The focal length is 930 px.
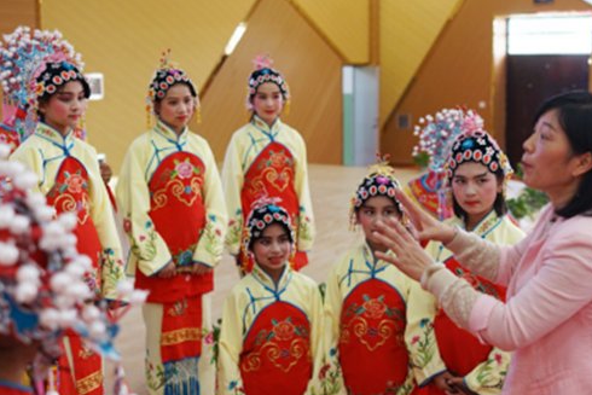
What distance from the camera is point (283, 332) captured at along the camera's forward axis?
287cm

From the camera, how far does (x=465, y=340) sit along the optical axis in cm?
284

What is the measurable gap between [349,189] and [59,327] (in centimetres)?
848

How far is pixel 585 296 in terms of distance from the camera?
188 centimetres

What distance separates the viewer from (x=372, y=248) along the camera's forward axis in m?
2.90

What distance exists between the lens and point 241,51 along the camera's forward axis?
1015 cm

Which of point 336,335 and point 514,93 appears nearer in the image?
point 336,335

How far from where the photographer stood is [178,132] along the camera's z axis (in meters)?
4.05

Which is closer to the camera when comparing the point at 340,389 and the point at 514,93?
the point at 340,389

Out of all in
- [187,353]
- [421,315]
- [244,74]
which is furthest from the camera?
[244,74]

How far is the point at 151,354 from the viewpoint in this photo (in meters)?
4.08

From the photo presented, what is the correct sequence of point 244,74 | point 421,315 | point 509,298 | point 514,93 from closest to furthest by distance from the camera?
point 509,298, point 421,315, point 244,74, point 514,93

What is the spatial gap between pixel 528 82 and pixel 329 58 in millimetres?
2615

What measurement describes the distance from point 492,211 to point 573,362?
102cm

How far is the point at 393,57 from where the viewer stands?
1271 cm

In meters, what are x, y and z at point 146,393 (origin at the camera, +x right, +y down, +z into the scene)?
(-0.68, 0.90, 4.28)

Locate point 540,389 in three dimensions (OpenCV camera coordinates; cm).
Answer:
(53, 41, 198)

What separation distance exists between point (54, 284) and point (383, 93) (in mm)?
11602

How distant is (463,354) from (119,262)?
58.7 inches

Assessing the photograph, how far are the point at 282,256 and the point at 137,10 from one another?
6284mm

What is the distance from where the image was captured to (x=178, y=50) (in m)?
9.34

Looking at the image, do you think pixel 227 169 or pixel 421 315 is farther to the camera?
pixel 227 169

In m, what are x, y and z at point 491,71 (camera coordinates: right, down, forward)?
(2.53, -1.63, 11.97)
